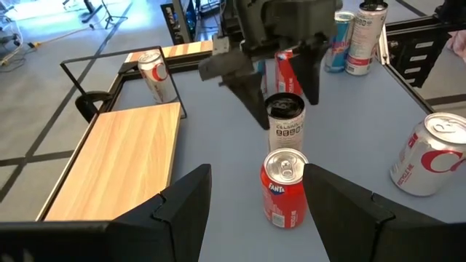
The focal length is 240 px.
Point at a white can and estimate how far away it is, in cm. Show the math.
Position in the image: (369, 20)
Edge pixels: (353, 34), (378, 41)
Apparent size = √((378 - 353)² + (41 - 34)²) = 26 px
Actual size ≈ 5.7 cm
Distance = focal length · actual size / apparent size = 240 · 5.7 / 26 = 52.6 cm
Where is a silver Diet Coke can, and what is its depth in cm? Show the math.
Position in the image: (153, 68)
Edge pixels: (146, 82), (167, 72)
Apparent size = √((167 - 146)² + (82 - 72)²) = 23 px
Actual size ≈ 5.5 cm
Distance = focal length · actual size / apparent size = 240 · 5.5 / 23 = 57.4 cm
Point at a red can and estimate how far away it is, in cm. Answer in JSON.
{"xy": [285, 204], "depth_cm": 29.2}
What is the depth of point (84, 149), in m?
0.467
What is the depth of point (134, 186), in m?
0.392
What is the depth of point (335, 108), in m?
0.519
